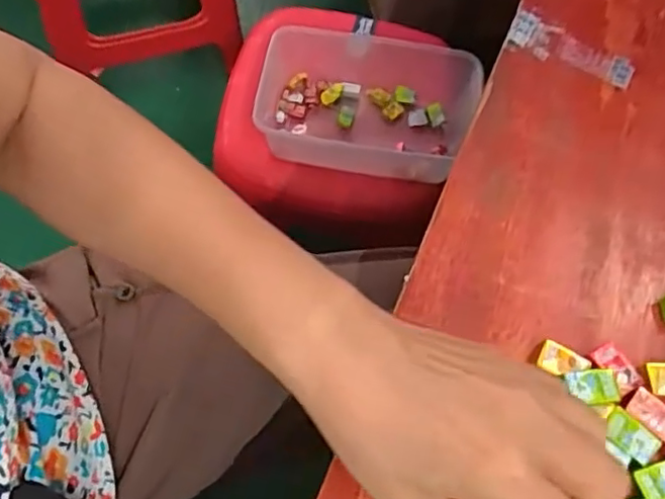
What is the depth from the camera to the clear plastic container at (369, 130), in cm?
70.9
